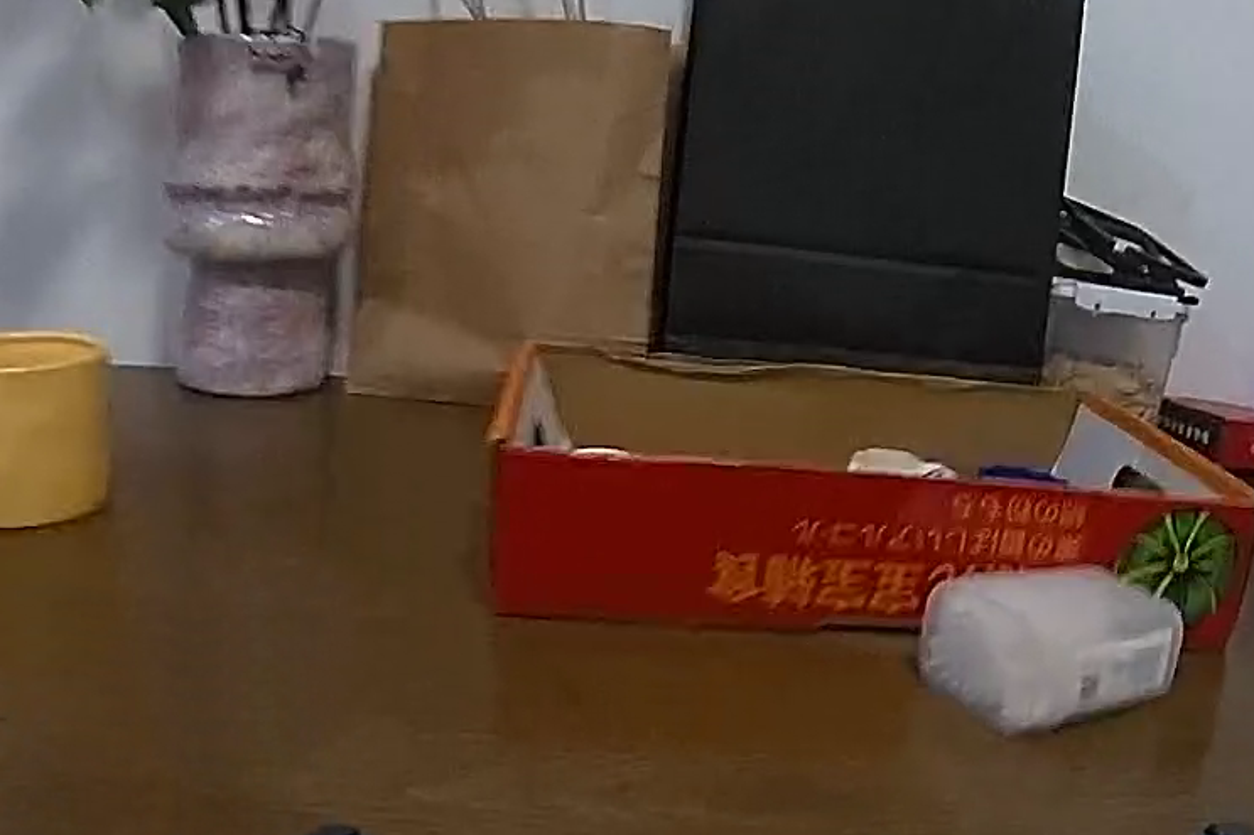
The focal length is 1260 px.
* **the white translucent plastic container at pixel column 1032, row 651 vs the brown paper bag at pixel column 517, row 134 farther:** brown paper bag
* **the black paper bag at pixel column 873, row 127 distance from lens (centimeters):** 78.0
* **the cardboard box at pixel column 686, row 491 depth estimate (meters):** 0.481
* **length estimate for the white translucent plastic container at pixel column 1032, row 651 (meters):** 0.102
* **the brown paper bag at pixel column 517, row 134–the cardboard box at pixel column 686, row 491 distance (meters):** 0.428
